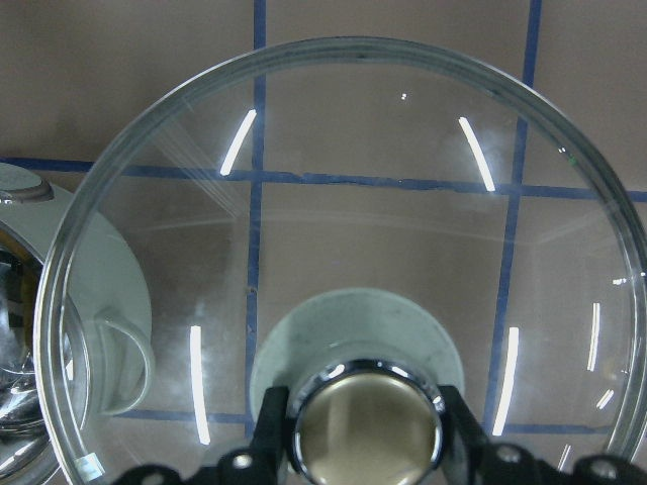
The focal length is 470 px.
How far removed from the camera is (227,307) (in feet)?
1.444

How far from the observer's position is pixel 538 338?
0.453 meters

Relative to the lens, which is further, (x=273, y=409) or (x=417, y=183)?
(x=417, y=183)

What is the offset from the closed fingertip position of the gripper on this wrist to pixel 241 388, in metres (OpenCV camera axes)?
(-0.093, 0.083, 0.292)

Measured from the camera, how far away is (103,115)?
409 millimetres

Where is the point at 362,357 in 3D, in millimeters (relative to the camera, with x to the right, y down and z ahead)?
(10, 32, 133)

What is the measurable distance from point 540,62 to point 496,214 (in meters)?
0.137

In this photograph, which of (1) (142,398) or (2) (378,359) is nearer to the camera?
(2) (378,359)

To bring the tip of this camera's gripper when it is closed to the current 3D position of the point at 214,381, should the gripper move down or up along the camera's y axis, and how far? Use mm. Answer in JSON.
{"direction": "down", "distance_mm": 75}

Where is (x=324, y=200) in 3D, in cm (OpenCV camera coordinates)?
(-0.1, -3.8, 42.6)

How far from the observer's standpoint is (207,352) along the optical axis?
0.444m

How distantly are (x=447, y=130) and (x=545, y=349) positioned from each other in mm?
231

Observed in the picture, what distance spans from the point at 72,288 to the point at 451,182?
0.332 m

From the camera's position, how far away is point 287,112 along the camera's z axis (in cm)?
41.2

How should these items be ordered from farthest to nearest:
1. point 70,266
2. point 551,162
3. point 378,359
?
point 551,162, point 70,266, point 378,359

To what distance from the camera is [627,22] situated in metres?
0.405

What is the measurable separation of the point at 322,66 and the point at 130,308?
0.777 ft

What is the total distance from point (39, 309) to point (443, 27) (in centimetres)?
37.3

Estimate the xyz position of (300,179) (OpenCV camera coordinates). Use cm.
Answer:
(-2.2, -5.7, 42.2)

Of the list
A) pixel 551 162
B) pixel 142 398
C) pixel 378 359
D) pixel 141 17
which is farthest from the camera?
pixel 551 162

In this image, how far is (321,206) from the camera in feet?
1.401

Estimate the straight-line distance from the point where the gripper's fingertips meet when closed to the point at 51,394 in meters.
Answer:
0.116

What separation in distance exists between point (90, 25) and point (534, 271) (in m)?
0.450

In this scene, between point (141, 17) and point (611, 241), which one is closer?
point (611, 241)

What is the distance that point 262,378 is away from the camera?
0.509ft

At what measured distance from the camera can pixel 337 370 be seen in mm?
130

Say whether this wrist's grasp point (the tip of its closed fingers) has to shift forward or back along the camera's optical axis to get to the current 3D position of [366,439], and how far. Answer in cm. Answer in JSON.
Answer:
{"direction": "back", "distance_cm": 3.4}
